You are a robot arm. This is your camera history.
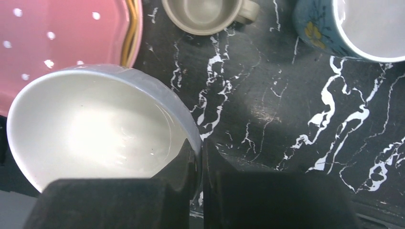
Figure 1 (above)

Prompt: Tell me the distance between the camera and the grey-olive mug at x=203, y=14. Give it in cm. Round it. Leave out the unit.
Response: 21

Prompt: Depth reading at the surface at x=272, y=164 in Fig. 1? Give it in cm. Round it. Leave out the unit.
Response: 27

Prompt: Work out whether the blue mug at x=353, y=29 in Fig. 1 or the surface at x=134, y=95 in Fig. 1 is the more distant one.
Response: blue mug at x=353, y=29 in Fig. 1

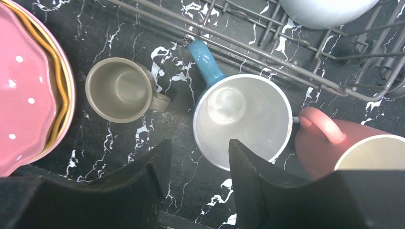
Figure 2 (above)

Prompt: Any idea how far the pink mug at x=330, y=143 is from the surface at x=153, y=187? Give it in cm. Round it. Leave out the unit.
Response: 18

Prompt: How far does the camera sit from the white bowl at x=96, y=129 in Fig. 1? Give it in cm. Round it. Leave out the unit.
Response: 16

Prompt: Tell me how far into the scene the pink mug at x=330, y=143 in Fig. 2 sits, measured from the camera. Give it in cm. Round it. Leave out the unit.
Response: 20

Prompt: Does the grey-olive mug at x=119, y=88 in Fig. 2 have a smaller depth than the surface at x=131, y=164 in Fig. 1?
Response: No.

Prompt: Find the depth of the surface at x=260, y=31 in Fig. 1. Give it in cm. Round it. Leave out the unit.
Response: 22

